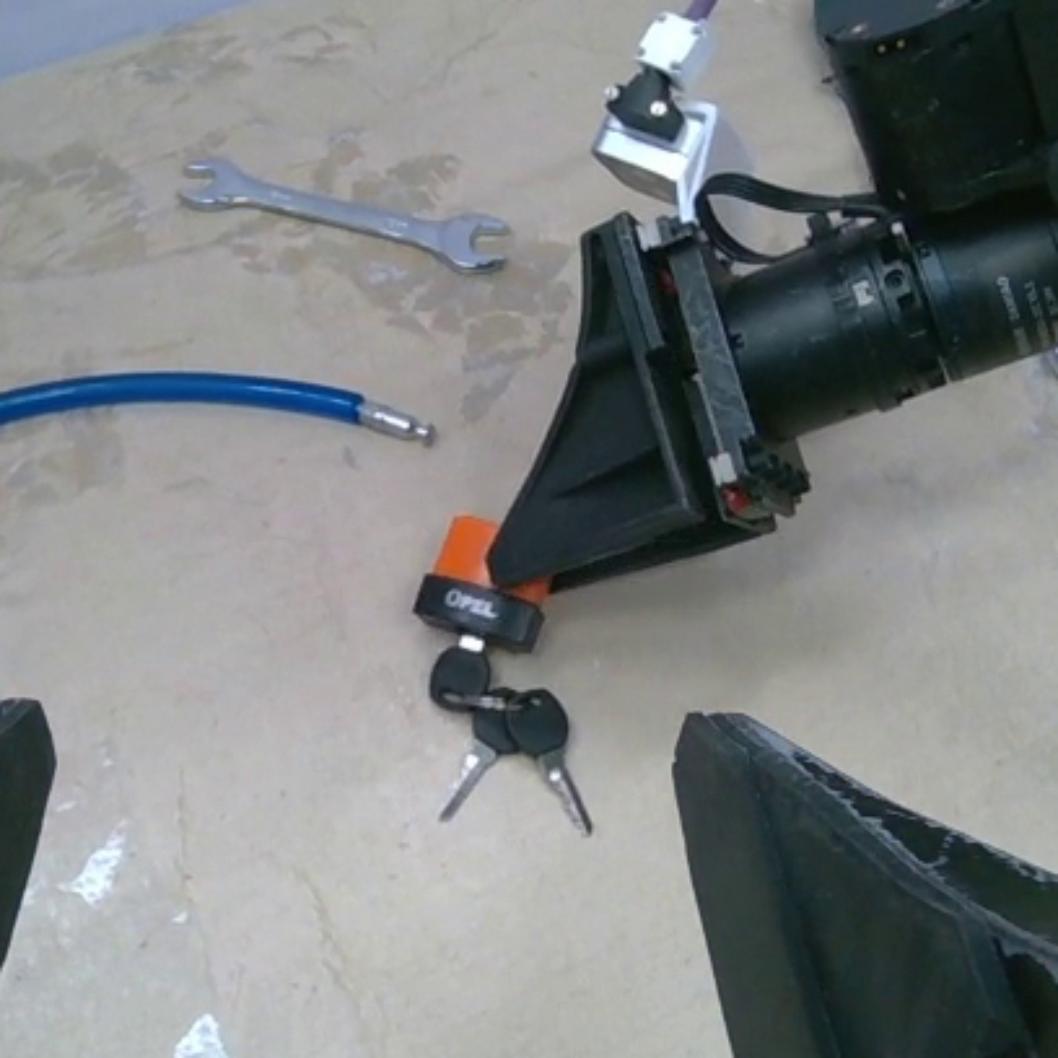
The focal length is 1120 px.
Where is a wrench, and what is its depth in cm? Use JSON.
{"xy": [444, 239], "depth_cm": 53.3}
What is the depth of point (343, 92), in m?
0.60
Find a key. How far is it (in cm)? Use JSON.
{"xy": [535, 727], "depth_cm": 39.5}
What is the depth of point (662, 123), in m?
0.37
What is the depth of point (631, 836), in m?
0.39
